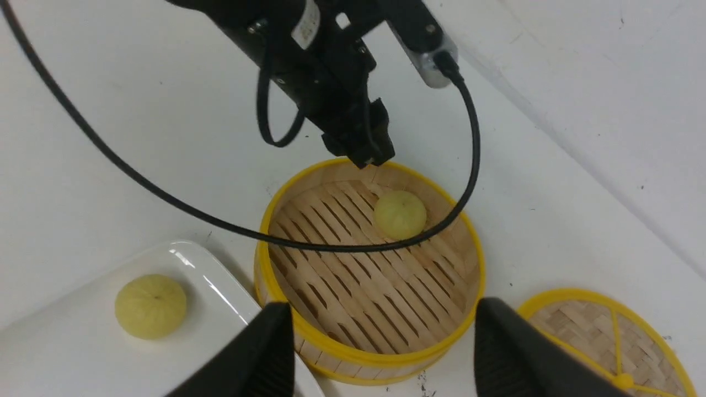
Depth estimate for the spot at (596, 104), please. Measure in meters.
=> 0.686 m.
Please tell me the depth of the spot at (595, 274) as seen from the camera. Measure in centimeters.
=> 60.9 cm.
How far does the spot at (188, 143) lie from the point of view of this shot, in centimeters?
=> 58.4 cm.
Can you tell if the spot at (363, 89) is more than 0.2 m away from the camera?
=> Yes.
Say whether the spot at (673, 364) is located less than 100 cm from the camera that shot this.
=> Yes.
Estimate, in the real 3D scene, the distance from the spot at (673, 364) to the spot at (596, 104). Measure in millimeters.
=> 344 mm.
